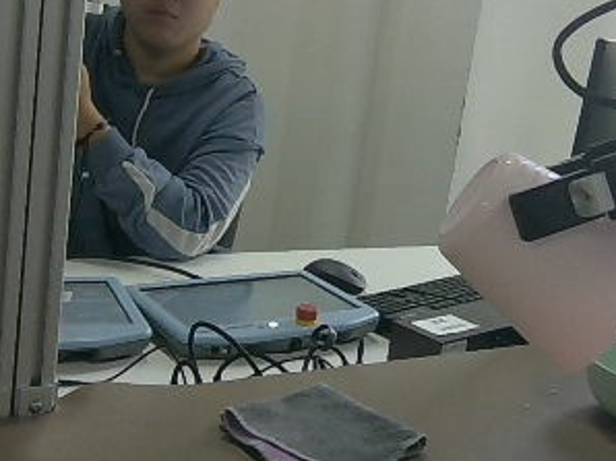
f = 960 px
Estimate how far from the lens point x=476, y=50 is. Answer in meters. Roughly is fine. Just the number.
2.6
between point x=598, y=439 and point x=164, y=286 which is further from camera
point x=164, y=286
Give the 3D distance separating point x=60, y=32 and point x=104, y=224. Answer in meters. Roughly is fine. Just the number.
0.8
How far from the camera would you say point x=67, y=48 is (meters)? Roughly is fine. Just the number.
0.7
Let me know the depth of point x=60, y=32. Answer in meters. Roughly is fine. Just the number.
0.7
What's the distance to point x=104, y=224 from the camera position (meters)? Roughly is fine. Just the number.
1.5
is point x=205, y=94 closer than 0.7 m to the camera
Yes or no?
No.
